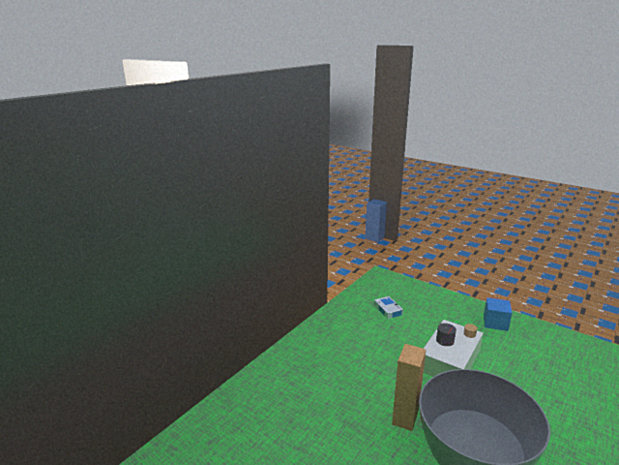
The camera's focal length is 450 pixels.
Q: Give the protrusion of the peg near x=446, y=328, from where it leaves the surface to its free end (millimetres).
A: 31 millimeters.
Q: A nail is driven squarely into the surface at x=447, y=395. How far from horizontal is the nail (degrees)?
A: 18 degrees.
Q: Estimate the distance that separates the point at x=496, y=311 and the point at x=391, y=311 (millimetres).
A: 237 millimeters.
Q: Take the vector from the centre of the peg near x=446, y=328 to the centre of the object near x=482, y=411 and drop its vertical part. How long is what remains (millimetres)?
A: 223 millimeters.
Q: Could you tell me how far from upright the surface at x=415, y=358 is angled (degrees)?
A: 90 degrees.
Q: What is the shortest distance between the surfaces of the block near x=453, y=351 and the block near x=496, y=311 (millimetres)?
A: 87 millimeters.
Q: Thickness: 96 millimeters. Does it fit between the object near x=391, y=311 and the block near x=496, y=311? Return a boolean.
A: True
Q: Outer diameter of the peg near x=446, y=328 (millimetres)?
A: 37 millimeters.
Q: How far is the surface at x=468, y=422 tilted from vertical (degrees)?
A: 90 degrees.
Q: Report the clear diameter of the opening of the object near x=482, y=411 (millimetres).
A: 191 millimeters.
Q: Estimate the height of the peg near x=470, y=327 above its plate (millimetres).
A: 18 millimeters.
